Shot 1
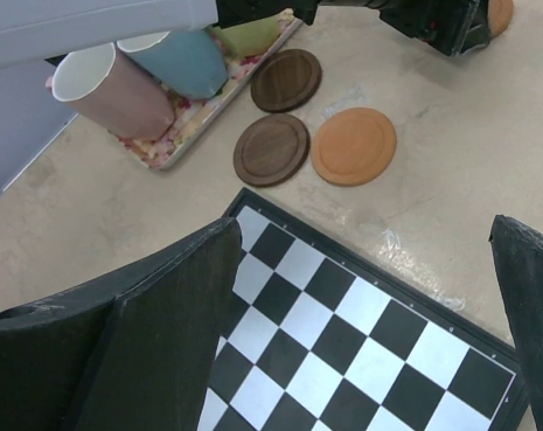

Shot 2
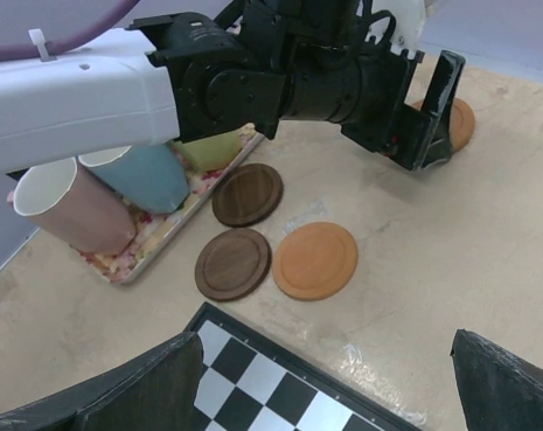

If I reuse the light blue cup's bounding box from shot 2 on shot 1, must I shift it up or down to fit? up
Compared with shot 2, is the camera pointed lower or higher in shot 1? lower
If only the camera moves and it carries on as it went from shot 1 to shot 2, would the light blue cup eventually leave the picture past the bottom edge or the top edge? the bottom edge
